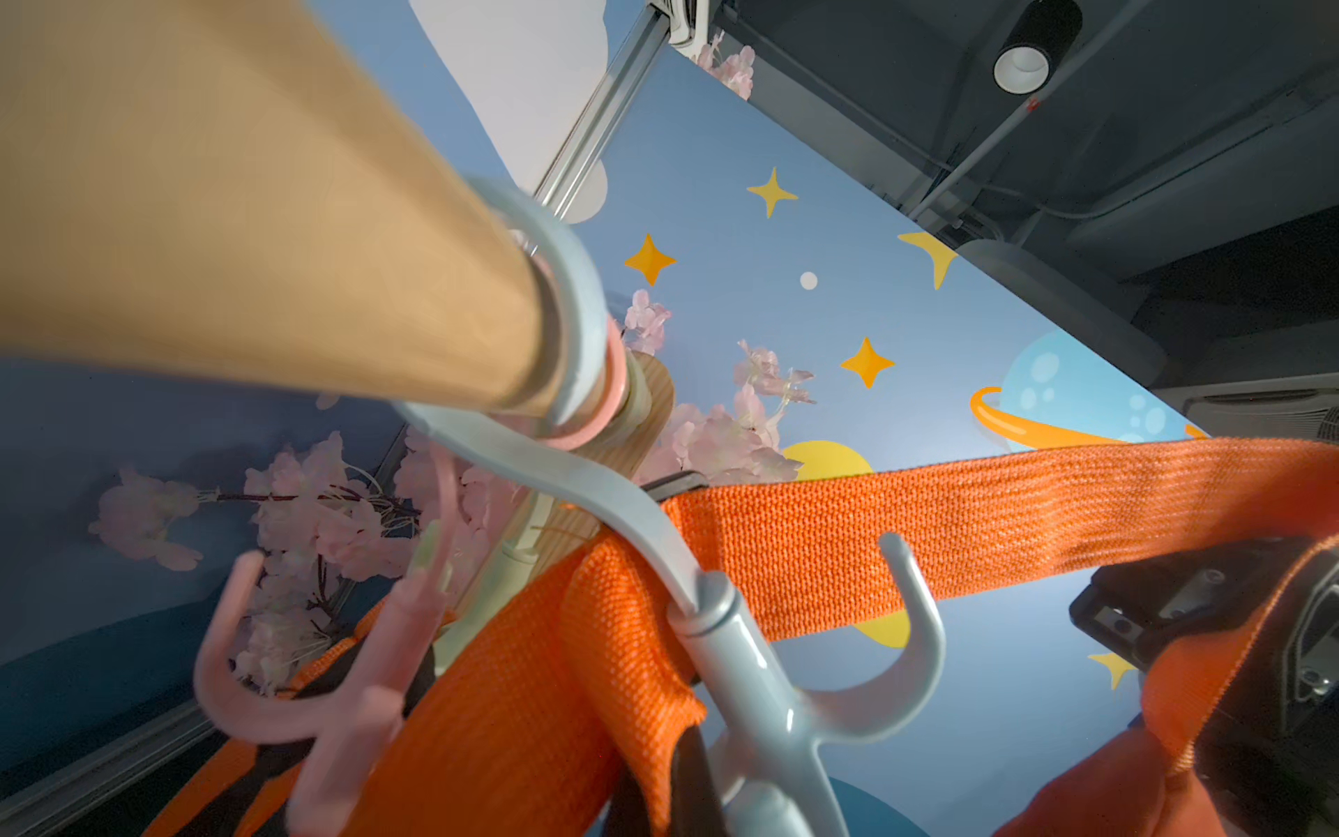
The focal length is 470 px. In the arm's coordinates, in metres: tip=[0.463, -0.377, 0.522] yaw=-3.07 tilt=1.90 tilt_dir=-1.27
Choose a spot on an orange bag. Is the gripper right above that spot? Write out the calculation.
Orange bag: pixel (593, 692)
Spot straight below the gripper: (662, 713)
Gap right in the picture ≈ -0.016 m
Gap up in the picture ≈ -0.014 m (as if seen from straight overhead; perspective puts the point's pixel above the landing spot)
Picture right, in the arm's axes = (cos(yaw), sin(yaw)) = (cos(-3.07), sin(-3.07)) = (-0.997, -0.072)
Picture up, in the arm's axes = (-sin(yaw), cos(yaw)) = (0.072, -0.997)
Move = gap right * picture right + gap up * picture up = -0.016 * (-0.997, -0.072) + (-0.014) * (0.072, -0.997) = (0.015, 0.015) m
Target = tip + move = (0.463, -0.377) + (0.015, 0.015) = (0.478, -0.362) m
Length of the move = sqrt(0.015^2 + 0.015^2) = 0.021 m
Lined up (within 0.02 m)? 0.021 >= 0.02, so no
